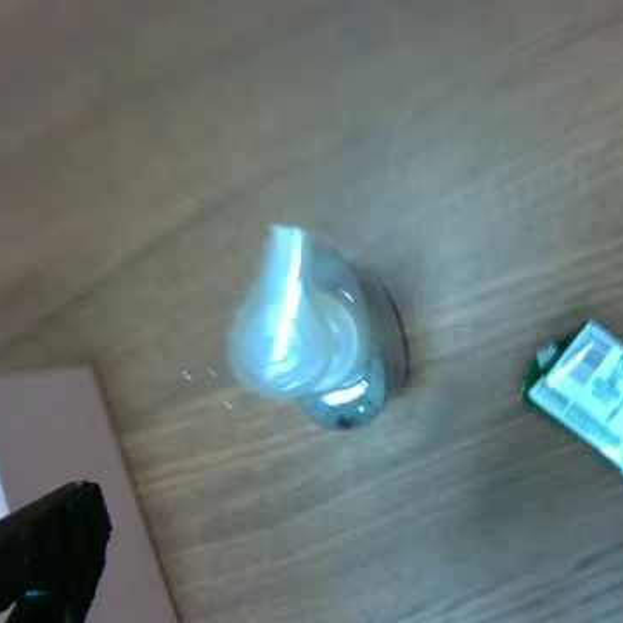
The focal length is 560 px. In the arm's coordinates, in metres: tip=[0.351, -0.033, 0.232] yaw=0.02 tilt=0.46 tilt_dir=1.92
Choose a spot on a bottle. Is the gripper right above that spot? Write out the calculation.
Bottle: at (319, 355)
Spot straight below the gripper: (432, 370)
Error right in the picture ≈ -0.032 m
Error up in the picture ≈ 0.020 m
Picture right, in the arm's axes = (cos(yaw), sin(yaw)) = (cos(0.02), sin(0.02)) = (1.000, 0.020)
Picture up, in the arm's axes = (-sin(yaw), cos(yaw)) = (-0.020, 1.000)
Move = error right * picture right + error up * picture up = -0.032 * (1.000, 0.020) + 0.020 * (-0.020, 1.000) = (-0.032, 0.019) m
Goal = tip + move = (0.351, -0.033) + (-0.032, 0.019) = (0.319, -0.014) m
Length of the move = sqrt((-0.032)^2 + 0.019^2) = 0.037 m
Lined up (within 0.02 m)? 0.037 >= 0.02, so no
